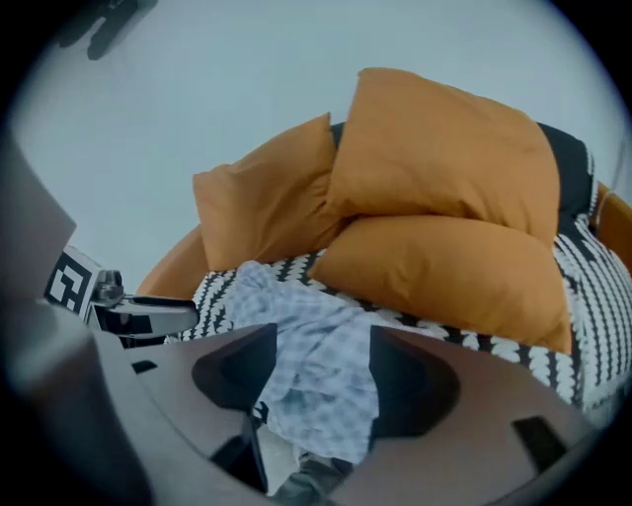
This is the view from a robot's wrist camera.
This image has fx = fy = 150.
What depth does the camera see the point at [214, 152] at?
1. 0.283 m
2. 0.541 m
2
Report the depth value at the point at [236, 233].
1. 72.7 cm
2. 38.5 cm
2
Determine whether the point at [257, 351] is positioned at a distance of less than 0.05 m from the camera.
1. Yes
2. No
2
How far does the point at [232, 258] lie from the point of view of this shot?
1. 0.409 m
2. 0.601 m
1
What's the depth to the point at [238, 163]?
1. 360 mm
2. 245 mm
1
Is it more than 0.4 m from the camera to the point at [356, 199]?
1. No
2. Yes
1
